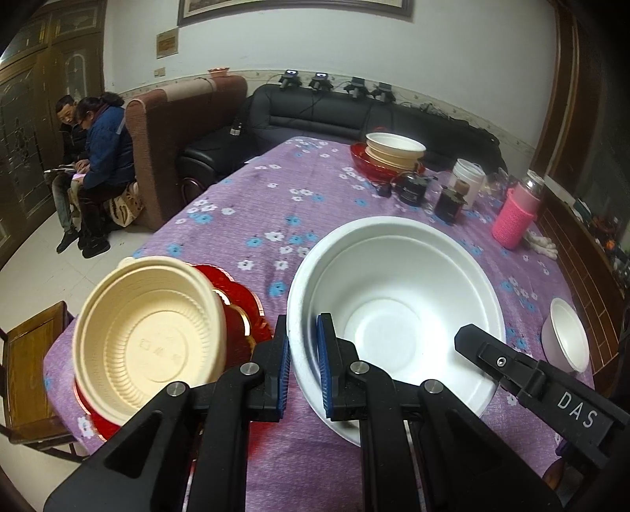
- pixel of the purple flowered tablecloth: (252, 221)
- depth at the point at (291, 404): 18.5 cm.
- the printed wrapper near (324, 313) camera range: Not visible.
